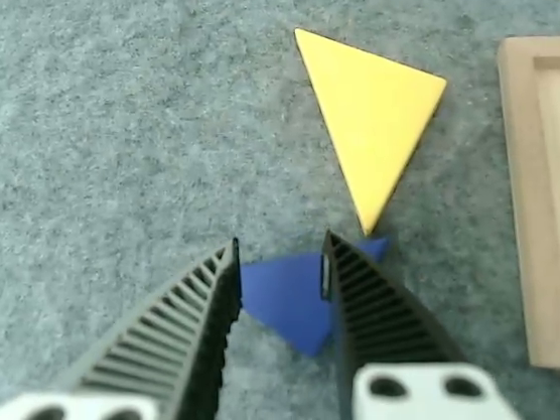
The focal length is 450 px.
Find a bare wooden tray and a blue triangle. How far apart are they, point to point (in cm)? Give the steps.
Bare wooden tray: at (555, 78), depth ~ 16.3 cm
Blue triangle: at (280, 286), depth ~ 14.3 cm
Difference in the image plane ~ 12.0 cm
Depth difference = 16.3 - 14.3 = 2.0 cm
Straight-line distance = sqrt(difference in the image plane**2 + depth difference**2) = sqrt(12.0**2 + 2.0**2) = 12.2 cm
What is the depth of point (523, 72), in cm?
16.2
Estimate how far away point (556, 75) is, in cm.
16.3
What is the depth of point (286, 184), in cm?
16.6
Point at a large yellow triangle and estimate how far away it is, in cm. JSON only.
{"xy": [379, 102], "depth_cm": 16.3}
